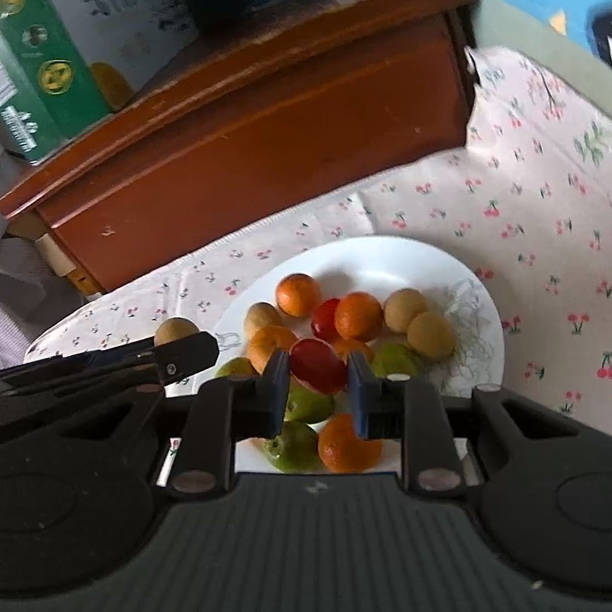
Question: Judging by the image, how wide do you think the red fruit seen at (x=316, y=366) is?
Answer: around 1.5 cm

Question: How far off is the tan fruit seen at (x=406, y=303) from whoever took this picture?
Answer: around 24.0 cm

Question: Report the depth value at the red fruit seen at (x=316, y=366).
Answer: around 13.4 cm

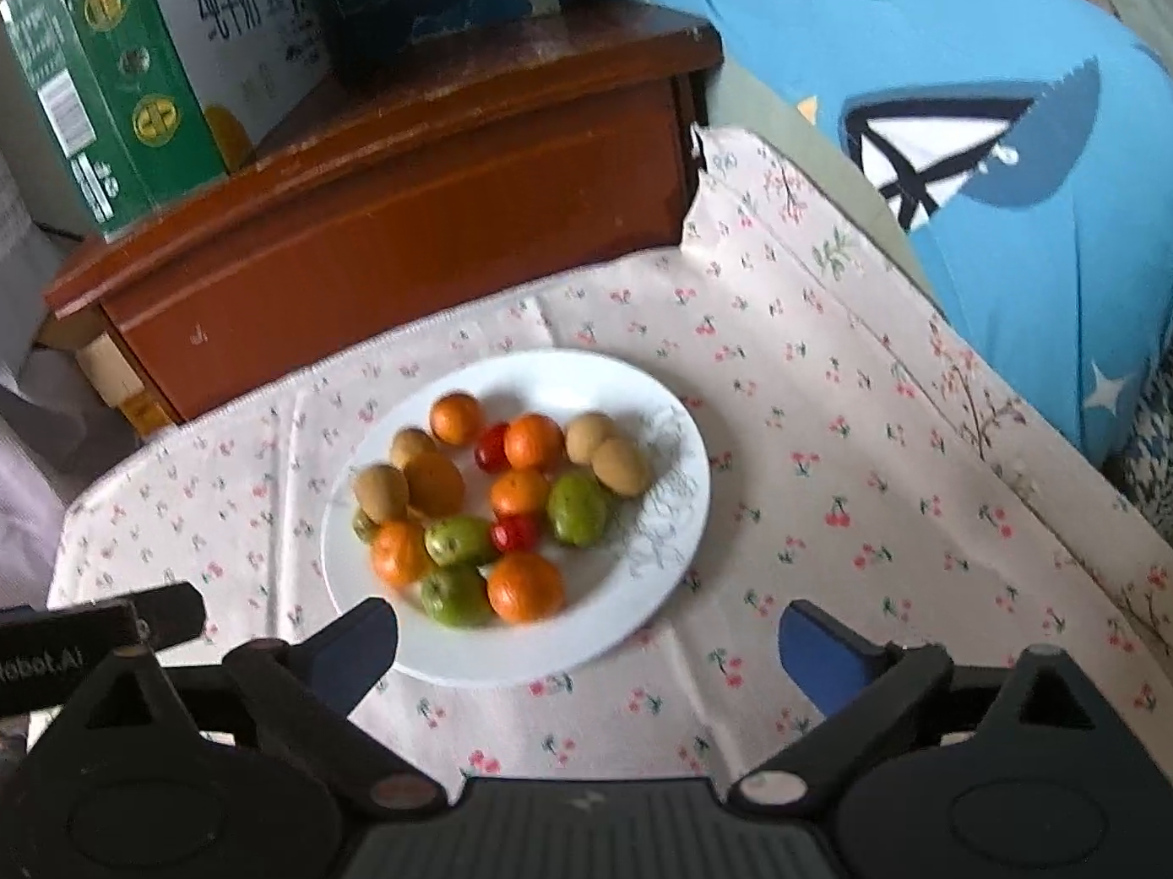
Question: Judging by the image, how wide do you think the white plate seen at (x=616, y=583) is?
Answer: around 20.1 cm

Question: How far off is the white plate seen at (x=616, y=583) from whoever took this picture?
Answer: around 27.4 cm

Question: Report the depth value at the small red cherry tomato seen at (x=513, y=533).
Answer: around 27.6 cm

